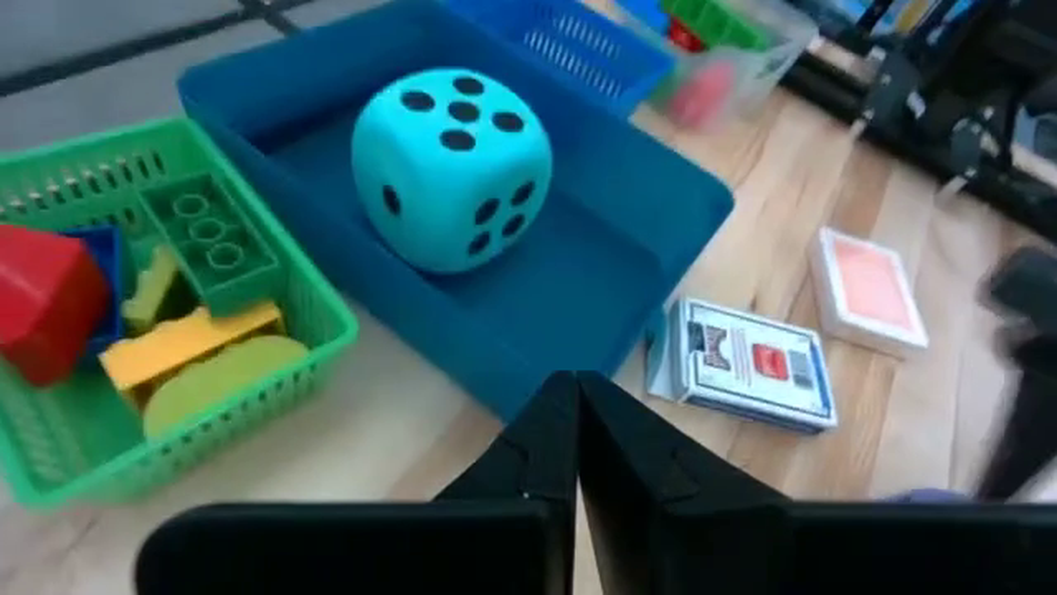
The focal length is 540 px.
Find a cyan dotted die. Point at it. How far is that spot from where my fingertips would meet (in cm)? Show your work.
Where the fingertips would meet: pixel (581, 396), depth ≈ 11.0 cm
Cyan dotted die: pixel (450, 166), depth ≈ 24.4 cm
Ahead = object depth − fingertip depth = 24.4 − 11.0 = 13.4 cm
Right of the fingertips ≈ -4.7 cm
Down from the fingertips ≈ -8.1 cm
Total distance = √(ahead² + right² + down²) = √(13.4² + (-4.7)² + (-8.1)²) = 16.3 cm
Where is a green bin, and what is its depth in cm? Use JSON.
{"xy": [182, 347], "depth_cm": 21.4}
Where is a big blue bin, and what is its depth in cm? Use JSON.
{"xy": [545, 356], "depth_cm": 29.7}
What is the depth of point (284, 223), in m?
0.266
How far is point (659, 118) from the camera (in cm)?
47.2
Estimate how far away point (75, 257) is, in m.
0.203
